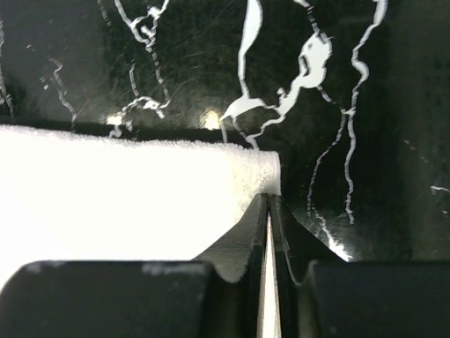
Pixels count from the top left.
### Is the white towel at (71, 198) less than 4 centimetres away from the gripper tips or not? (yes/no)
No

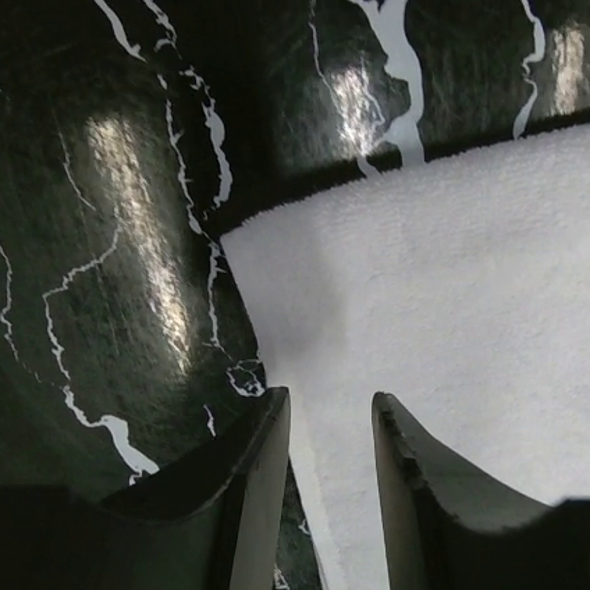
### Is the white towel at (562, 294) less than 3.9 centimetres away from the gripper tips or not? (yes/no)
No

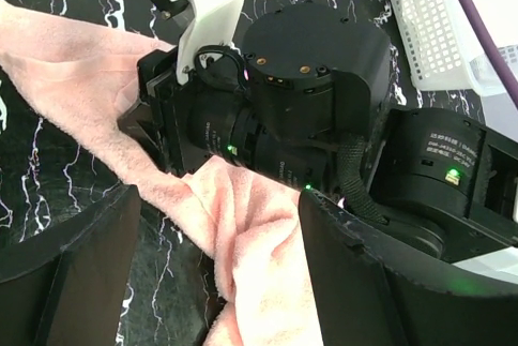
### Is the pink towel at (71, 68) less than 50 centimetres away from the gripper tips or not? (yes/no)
Yes

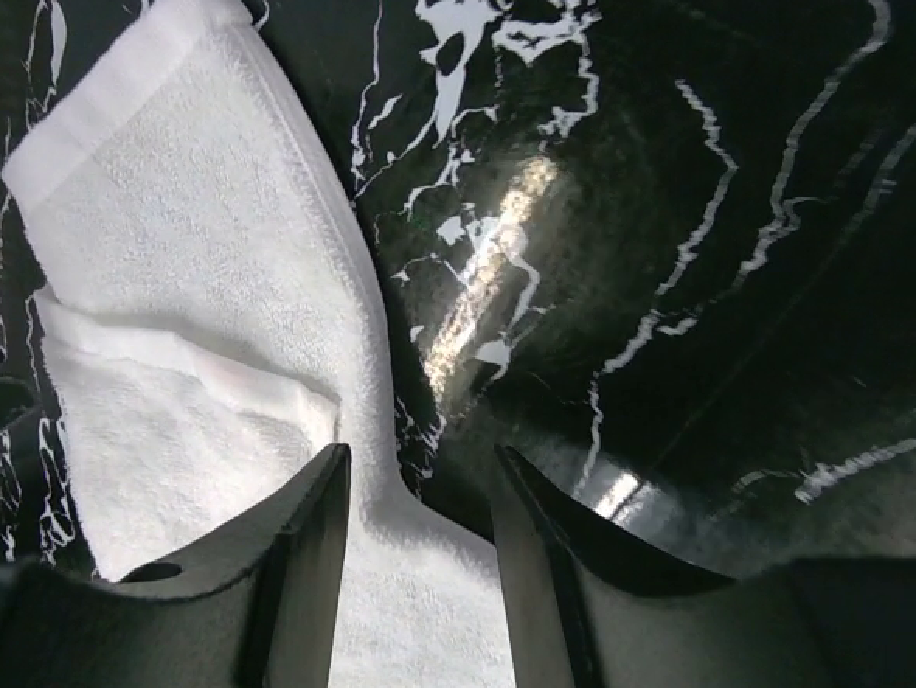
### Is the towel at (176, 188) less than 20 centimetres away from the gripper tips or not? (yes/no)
Yes

